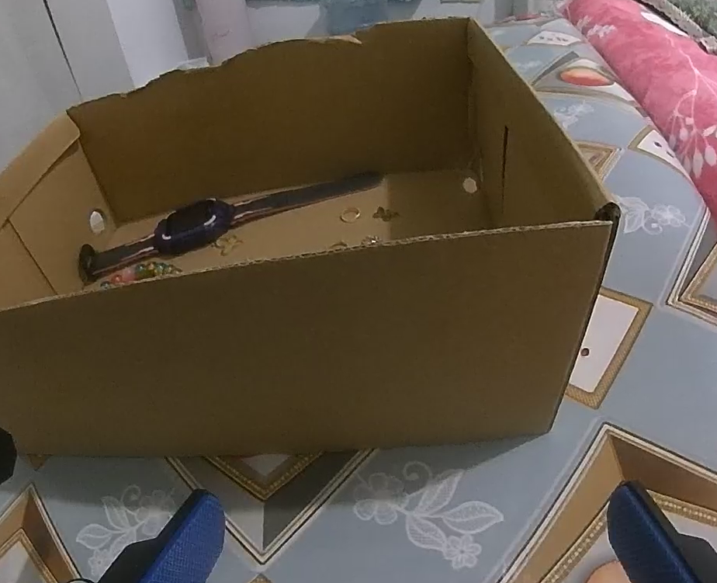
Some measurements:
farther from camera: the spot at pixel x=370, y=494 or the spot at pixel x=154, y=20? spot at pixel x=154, y=20
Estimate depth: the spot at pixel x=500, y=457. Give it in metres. 0.182
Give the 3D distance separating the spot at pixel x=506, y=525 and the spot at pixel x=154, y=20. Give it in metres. 2.121
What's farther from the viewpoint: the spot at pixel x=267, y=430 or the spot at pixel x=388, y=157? spot at pixel x=388, y=157
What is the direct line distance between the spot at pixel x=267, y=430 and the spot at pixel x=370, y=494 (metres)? 0.050
